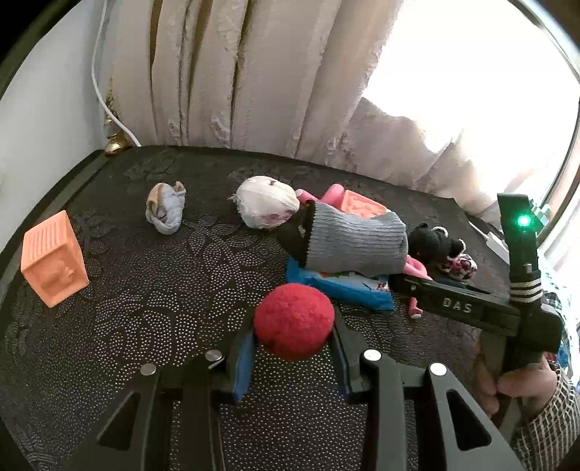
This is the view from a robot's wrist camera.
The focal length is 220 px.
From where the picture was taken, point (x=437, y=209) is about 41.3 centimetres away.
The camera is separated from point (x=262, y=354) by 14.3 centimetres.
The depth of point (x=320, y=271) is 17.6 centimetres.
